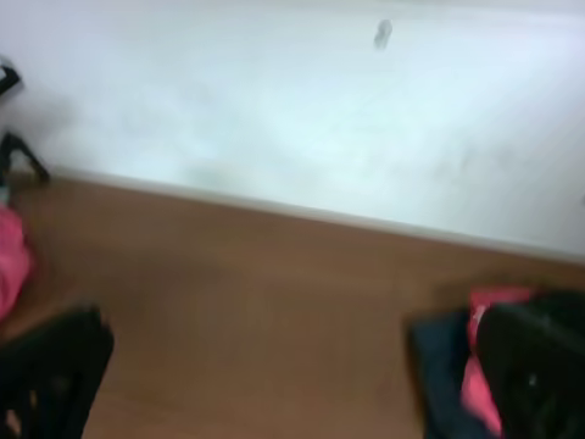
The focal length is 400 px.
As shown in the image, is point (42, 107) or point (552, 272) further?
point (42, 107)

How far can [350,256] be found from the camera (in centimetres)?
66.8

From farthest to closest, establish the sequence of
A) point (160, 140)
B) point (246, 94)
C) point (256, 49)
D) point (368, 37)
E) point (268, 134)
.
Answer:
1. point (160, 140)
2. point (268, 134)
3. point (246, 94)
4. point (256, 49)
5. point (368, 37)

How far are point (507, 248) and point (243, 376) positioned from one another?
49.4 cm

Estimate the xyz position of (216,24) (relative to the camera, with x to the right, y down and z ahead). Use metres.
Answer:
(-0.102, -0.261, 0.527)

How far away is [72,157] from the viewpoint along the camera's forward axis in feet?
2.55

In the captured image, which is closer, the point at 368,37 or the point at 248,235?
the point at 368,37

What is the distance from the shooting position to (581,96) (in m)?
0.49

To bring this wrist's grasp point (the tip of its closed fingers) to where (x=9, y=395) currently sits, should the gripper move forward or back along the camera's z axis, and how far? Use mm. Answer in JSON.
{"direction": "back", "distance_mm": 30}

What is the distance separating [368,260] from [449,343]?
0.19m

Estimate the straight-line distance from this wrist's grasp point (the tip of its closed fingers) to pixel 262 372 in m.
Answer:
0.47

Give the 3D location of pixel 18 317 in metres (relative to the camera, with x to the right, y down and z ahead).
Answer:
(-0.405, 0.145, 0.580)

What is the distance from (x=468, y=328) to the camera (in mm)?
530

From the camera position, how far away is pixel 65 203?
2.453 ft

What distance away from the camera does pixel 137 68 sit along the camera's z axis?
1.980 feet

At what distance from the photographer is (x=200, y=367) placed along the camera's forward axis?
533 mm

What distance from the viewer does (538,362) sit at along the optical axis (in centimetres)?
7.5

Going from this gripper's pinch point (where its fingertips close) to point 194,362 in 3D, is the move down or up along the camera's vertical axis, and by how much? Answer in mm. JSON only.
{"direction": "down", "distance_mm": 160}

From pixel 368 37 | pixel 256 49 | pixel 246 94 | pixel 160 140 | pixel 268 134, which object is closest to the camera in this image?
pixel 368 37

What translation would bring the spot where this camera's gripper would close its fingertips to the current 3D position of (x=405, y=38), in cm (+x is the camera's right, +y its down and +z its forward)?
(14.0, -25.8, 39.1)

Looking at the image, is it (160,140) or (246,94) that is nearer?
(246,94)

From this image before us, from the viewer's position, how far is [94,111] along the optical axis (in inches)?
26.83

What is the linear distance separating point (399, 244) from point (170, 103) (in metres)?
0.45

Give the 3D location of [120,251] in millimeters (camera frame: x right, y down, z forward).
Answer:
(-293, 55, 669)

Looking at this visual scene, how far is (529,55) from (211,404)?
57.8 cm

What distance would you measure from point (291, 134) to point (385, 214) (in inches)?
8.67

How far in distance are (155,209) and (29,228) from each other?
22.0 centimetres
